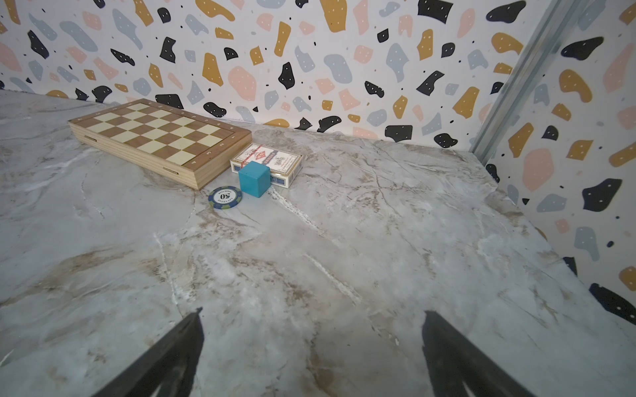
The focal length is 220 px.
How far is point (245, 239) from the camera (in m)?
0.241
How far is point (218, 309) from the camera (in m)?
0.187
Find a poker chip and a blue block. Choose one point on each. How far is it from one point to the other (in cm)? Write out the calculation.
Poker chip: at (226, 196), depth ≈ 28.3 cm
Blue block: at (255, 178), depth ≈ 27.3 cm
Difference across the image ≈ 4.4 cm
Depth difference = 28.3 - 27.3 = 1.0 cm
Straight-line distance = √(difference across the image² + depth difference²) = √(4.4² + 1.0²) = 4.5 cm
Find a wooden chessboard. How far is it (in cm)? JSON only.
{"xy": [175, 142], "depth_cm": 31.2}
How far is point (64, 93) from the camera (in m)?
0.497
